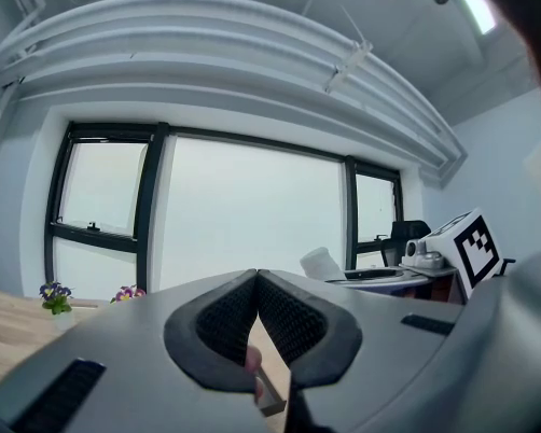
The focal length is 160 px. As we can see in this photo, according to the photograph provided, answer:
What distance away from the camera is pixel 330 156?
1409mm

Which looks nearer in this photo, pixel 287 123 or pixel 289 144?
pixel 287 123

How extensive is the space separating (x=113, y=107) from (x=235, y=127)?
2.865 feet

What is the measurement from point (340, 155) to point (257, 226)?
3.421ft

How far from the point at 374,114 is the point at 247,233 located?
1413mm

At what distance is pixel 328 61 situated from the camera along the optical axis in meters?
0.673

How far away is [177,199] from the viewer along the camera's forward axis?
102.2 centimetres

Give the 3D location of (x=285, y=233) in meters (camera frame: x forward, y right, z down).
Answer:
(1.286, 0.115, 0.132)

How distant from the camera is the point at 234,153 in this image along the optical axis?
3.801 ft

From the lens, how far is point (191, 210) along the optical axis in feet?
3.462

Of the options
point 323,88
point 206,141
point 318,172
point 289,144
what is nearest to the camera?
point 323,88

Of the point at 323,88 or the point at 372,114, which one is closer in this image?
the point at 323,88

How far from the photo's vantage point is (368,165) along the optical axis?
1.544 m

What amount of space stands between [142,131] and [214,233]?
93.5cm

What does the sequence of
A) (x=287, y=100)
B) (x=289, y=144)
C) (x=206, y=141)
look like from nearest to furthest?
1. (x=287, y=100)
2. (x=206, y=141)
3. (x=289, y=144)

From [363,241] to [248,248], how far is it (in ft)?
3.693

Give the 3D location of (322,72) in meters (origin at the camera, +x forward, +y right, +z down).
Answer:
(0.724, 0.335, -0.829)

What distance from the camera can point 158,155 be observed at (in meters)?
0.896

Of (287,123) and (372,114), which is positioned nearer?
(287,123)

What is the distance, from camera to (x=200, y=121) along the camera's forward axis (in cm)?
93.2

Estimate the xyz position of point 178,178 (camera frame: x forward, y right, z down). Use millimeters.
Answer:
(1021, -655, -263)

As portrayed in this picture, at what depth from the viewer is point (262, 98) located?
2.971 ft

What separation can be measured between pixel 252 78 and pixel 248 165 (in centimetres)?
62.3
